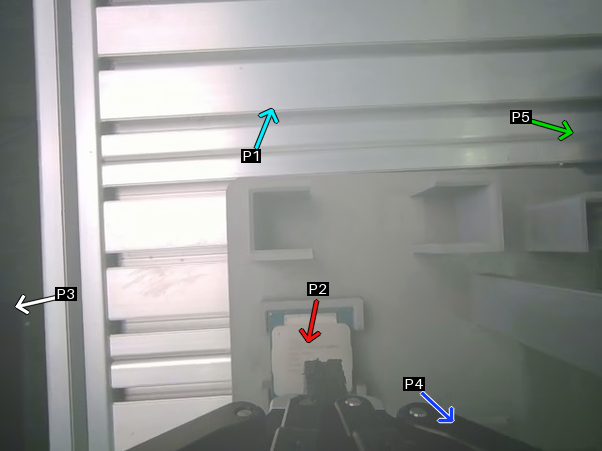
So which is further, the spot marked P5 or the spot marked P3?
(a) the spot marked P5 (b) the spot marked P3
b
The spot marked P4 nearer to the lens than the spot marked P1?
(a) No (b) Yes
b
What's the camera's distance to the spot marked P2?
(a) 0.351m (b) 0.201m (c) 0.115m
b
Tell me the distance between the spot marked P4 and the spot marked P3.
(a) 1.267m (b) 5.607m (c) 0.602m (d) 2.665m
a
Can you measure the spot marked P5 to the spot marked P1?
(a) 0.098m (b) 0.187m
b
